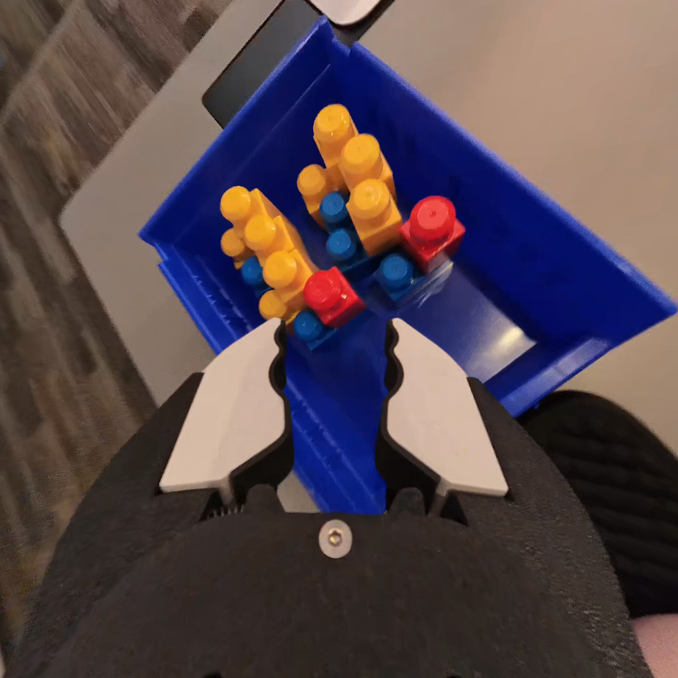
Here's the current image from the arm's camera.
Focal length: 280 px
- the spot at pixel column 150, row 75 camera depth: 140.6 centimeters
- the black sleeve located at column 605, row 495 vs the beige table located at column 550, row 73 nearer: The black sleeve
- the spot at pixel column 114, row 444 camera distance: 133.3 centimeters
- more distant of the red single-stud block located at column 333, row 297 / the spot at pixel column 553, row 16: The spot at pixel column 553, row 16
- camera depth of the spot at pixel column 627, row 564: 19.9 centimeters
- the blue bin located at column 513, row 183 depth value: 16.0 centimeters
